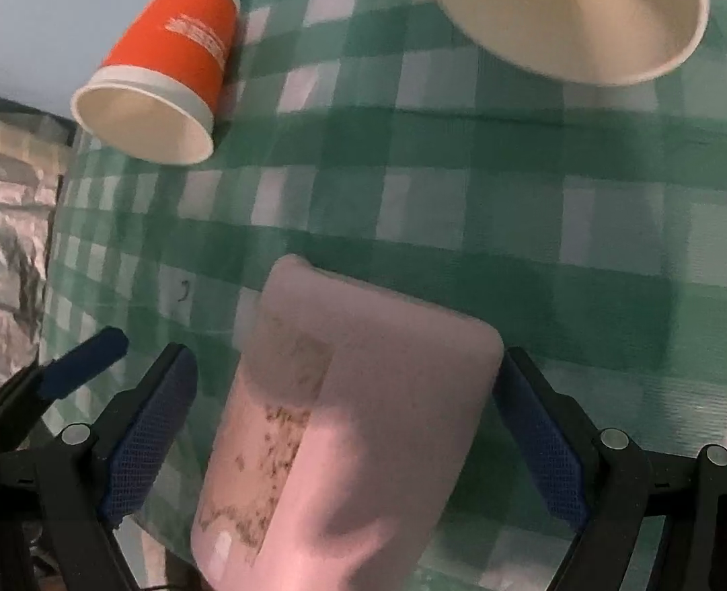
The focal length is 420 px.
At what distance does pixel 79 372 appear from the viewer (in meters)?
0.177

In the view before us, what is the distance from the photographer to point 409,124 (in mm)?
154

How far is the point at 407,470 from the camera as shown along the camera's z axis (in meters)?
0.097

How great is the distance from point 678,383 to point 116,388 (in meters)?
0.317

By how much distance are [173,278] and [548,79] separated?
0.215m

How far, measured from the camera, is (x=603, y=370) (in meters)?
0.113

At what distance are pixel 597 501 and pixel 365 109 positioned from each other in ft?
0.537

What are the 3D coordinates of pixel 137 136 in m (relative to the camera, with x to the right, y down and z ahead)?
(-0.144, -0.098, 0.222)

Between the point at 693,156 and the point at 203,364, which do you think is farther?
the point at 203,364

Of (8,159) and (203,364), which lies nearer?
(203,364)

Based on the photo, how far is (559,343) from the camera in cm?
12.1

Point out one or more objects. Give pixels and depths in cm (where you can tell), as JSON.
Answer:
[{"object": "orange paper cup", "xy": [163, 74], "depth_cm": 16.3}, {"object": "pink mug", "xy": [351, 431]}]

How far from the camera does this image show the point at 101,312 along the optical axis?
279 mm

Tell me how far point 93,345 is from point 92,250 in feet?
0.517

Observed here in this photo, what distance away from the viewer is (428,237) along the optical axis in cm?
14.8

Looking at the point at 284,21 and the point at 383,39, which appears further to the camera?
the point at 284,21

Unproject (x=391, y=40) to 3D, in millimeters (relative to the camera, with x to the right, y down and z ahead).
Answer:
(14, -114, 162)

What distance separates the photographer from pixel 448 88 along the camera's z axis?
14.7cm
